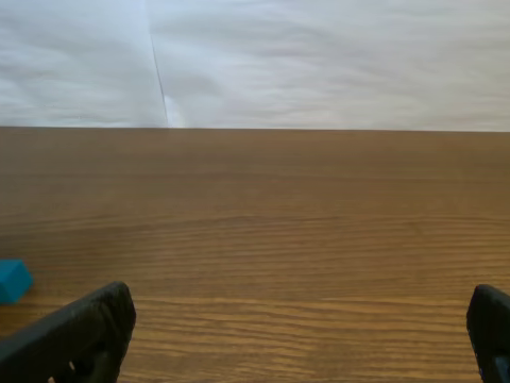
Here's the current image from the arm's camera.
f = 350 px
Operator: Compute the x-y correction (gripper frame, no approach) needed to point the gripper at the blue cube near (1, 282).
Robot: Left 10.0 inches, then down 5.1 inches.
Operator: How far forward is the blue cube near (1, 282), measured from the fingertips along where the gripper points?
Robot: 5.7 inches.
